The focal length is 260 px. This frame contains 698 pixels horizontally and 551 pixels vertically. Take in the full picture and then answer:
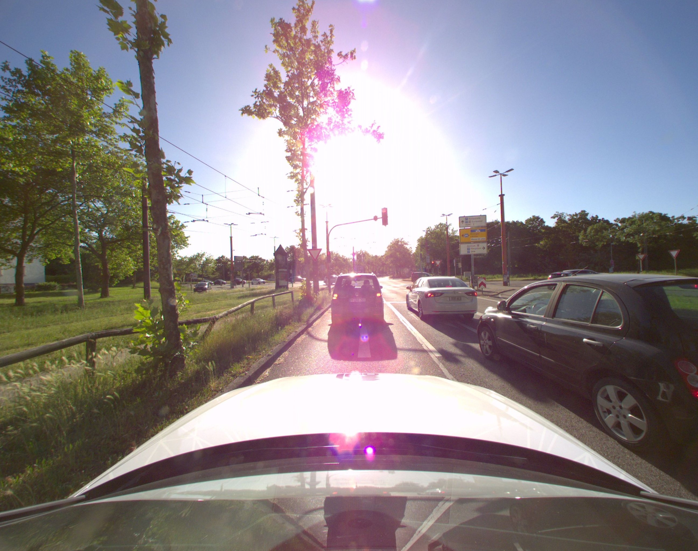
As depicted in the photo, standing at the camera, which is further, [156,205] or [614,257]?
[614,257]

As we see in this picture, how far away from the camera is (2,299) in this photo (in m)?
25.6

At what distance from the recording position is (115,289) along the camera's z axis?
41.5 meters

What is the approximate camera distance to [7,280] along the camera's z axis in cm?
3576

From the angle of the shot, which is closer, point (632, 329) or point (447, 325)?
point (632, 329)

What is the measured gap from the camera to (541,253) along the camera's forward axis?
58.5 meters

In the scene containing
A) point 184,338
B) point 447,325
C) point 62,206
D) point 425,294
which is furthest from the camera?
point 62,206

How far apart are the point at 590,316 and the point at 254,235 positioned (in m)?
22.9

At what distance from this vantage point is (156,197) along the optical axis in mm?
3611

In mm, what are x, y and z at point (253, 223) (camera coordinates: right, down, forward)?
(-8750, -4334, 22698)

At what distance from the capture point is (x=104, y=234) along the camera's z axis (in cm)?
2634

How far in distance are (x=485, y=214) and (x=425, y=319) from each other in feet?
55.5

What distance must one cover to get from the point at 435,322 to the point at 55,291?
175 feet

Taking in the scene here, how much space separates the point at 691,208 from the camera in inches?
1225

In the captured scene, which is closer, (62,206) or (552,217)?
(62,206)

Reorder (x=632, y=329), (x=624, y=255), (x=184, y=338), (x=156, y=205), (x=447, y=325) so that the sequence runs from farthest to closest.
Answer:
(x=624, y=255) > (x=447, y=325) > (x=184, y=338) > (x=156, y=205) > (x=632, y=329)

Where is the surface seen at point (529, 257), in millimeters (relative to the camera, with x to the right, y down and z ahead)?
(42666, -3976, 63449)

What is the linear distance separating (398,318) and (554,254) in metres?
70.1

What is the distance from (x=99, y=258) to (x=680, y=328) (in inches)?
1549

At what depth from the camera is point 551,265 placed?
60.5 meters

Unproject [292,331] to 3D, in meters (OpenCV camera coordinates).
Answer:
(-1.56, 1.45, 6.61)

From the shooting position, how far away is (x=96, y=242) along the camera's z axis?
27.1m

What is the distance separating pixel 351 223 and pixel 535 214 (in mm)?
69255
